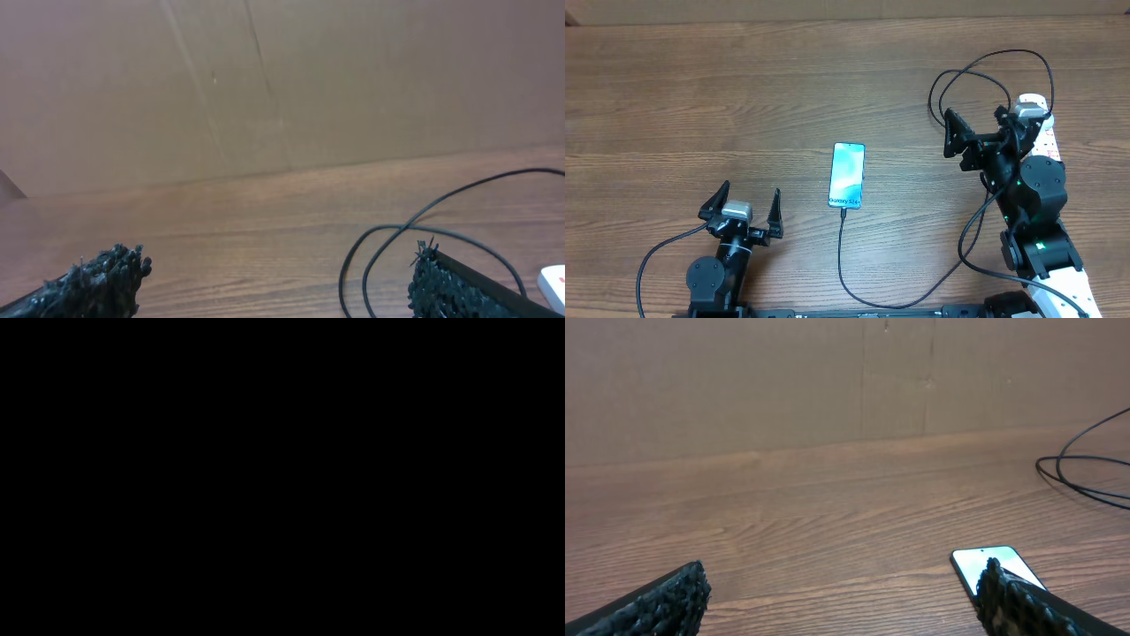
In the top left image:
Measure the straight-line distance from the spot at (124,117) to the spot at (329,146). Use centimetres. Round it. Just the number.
45
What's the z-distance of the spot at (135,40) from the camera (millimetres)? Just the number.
520
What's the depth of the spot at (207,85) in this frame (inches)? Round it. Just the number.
21
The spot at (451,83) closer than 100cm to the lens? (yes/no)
Yes.
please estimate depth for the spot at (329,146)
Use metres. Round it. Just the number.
0.57
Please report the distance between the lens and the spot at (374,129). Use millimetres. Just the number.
533
